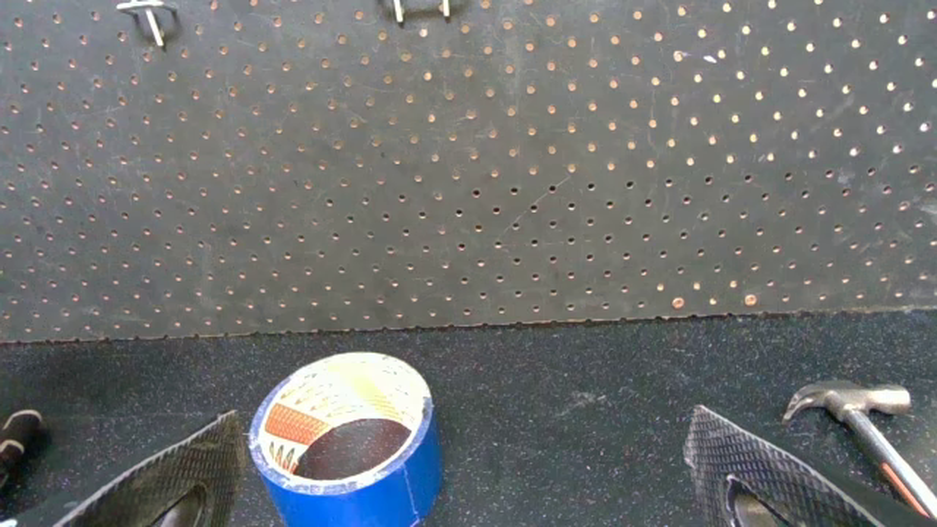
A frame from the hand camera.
Query: Which side of the blue tape roll seen at (x=382, y=498) is the inner side, facing the hammer seen at (x=846, y=400), in the image, right or left?
A. left
B. right
Result: B
Query: After the hammer seen at (x=846, y=400) and the blue tape roll seen at (x=382, y=498) trade places, the hammer seen at (x=846, y=400) ends up on which side of where it started in the image, right or left?
A. left
B. right
Result: A
